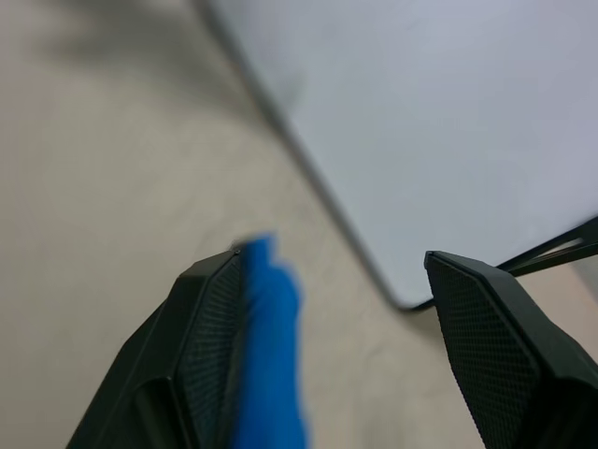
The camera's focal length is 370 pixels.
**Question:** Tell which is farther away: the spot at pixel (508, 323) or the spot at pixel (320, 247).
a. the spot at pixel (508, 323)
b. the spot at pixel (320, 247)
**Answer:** b. the spot at pixel (320, 247)

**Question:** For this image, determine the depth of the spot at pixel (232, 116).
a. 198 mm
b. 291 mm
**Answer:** a. 198 mm

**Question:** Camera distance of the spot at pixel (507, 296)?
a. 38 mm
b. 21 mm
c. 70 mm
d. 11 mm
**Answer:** c. 70 mm

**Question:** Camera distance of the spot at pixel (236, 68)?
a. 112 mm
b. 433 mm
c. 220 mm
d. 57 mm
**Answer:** c. 220 mm

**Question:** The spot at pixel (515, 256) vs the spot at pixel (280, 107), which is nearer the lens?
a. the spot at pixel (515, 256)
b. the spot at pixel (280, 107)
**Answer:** a. the spot at pixel (515, 256)

